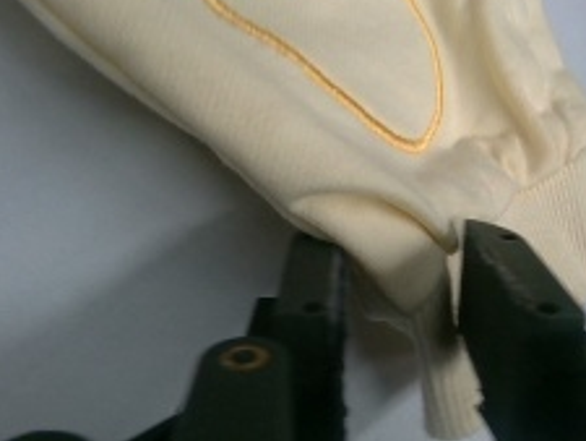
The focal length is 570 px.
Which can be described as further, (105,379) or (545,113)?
(545,113)

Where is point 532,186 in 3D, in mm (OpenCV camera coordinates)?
(55, -8, 124)

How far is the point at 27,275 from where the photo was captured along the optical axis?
10.3 centimetres

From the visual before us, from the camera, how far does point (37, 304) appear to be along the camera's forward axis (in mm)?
103

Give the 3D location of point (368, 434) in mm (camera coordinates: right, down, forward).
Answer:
(17, 48, 124)

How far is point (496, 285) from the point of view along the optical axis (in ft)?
0.26

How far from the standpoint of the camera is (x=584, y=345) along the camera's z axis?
66mm

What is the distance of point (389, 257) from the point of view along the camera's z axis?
0.308ft

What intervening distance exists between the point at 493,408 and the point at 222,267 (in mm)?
61

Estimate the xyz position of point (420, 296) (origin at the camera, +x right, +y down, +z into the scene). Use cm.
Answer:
(2.2, 1.3, 9.4)

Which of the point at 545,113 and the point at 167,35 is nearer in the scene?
the point at 167,35

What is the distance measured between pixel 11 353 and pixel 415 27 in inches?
4.03

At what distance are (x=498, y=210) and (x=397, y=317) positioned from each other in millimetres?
35

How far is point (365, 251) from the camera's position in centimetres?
9.3

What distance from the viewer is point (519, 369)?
2.72 inches

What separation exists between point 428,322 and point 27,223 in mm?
72

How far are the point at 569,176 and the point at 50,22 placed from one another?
112 millimetres

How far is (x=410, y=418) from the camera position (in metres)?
0.13

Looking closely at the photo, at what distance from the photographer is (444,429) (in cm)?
9.4

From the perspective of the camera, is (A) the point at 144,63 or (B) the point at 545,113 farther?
(B) the point at 545,113

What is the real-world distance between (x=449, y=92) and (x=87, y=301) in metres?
0.09
